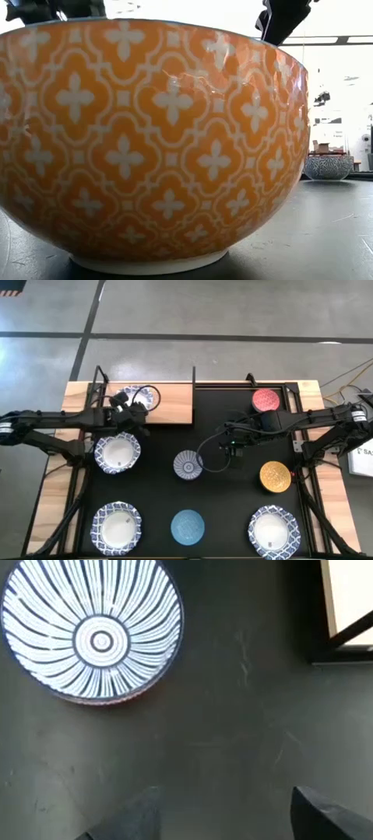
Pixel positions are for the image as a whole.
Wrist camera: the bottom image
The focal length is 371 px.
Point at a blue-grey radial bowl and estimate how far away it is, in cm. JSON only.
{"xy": [91, 619], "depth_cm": 29.1}
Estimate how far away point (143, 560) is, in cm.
26.0
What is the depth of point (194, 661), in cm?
31.4
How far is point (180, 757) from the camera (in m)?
0.304
